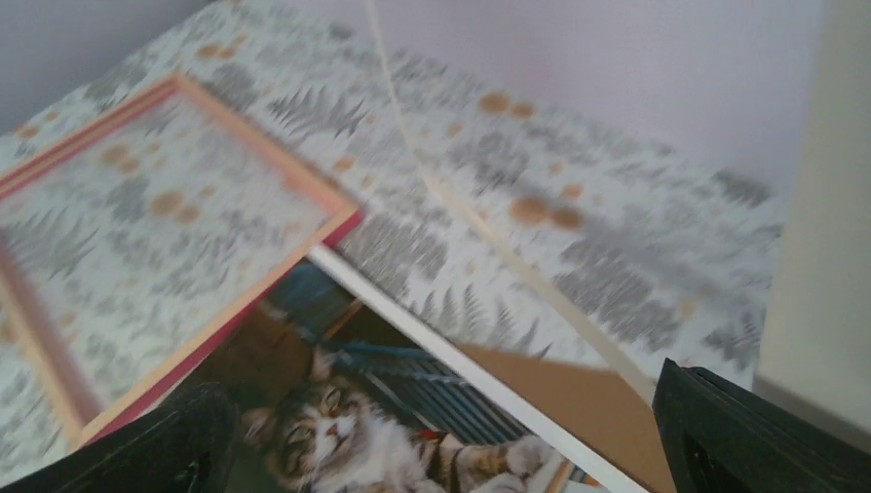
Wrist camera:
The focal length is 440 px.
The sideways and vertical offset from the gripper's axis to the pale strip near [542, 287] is 9.2 cm to the right and 14.5 cm down.
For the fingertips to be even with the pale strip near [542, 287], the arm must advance 30.4 cm.
